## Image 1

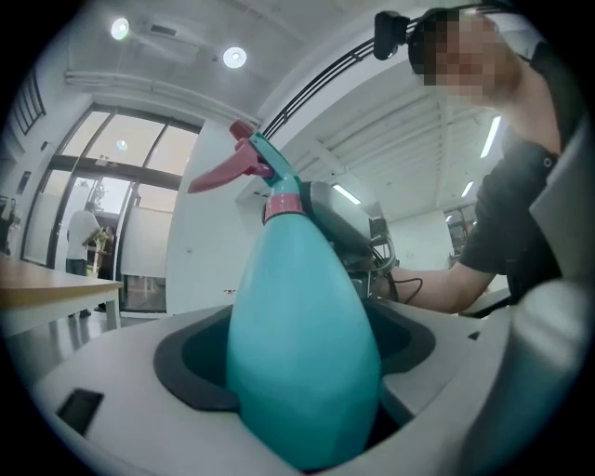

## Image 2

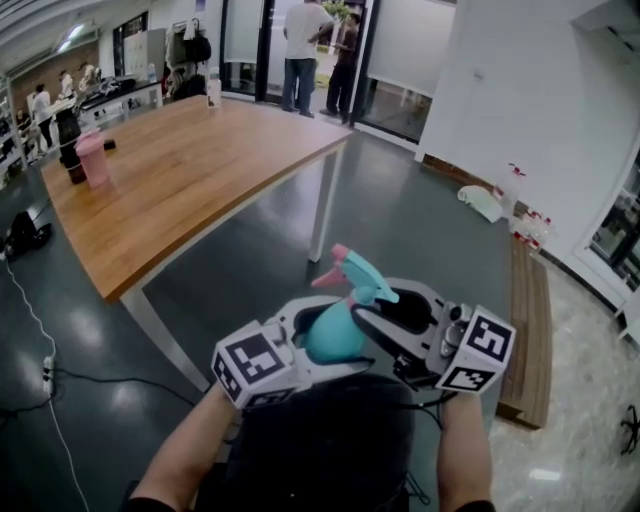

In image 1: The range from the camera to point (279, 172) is 4.6 inches.
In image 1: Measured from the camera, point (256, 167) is 4.5 inches away.
